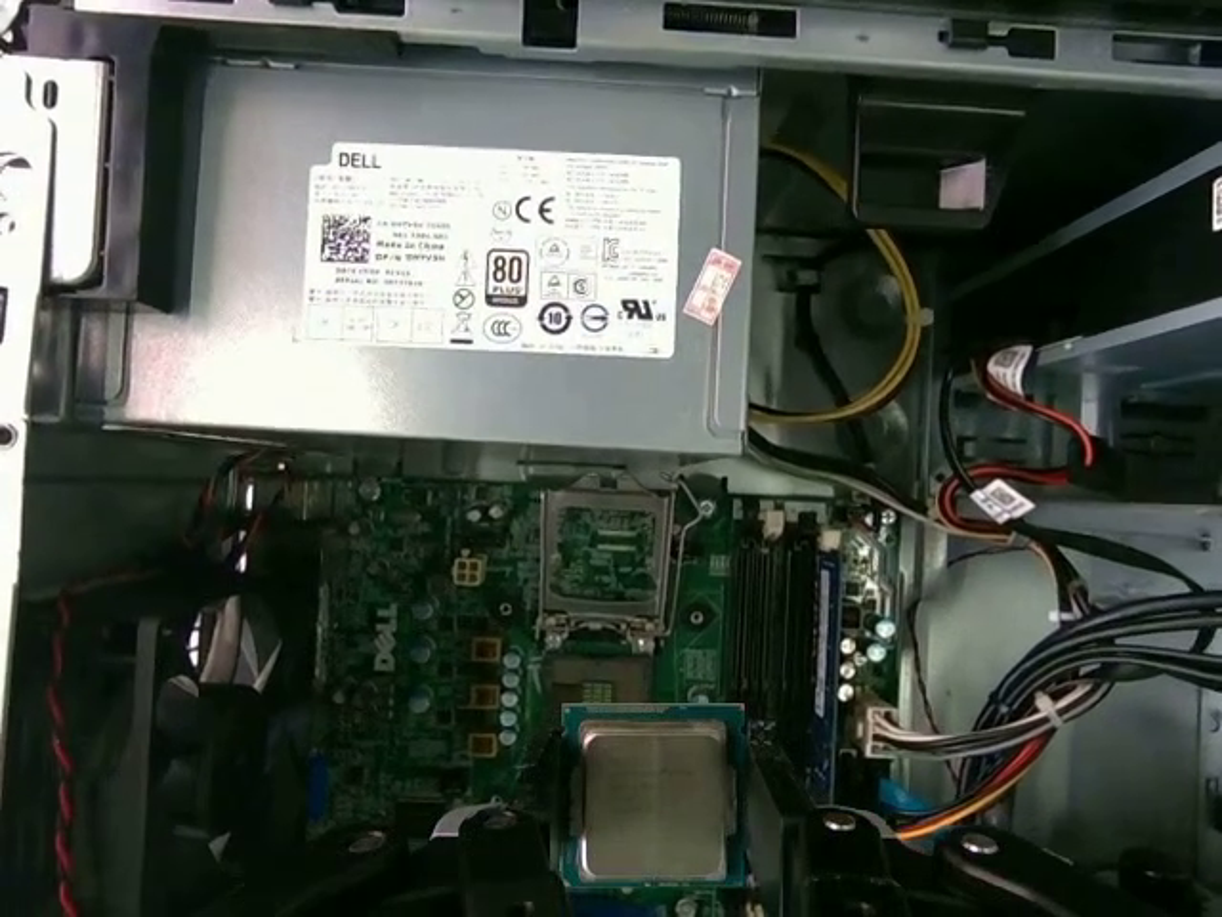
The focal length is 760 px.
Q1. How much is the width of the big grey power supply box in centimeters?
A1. 8.1 centimeters

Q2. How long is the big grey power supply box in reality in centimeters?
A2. 11.7 centimeters

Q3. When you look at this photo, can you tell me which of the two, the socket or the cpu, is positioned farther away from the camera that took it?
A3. the socket

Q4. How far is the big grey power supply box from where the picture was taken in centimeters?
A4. 15.8 centimeters

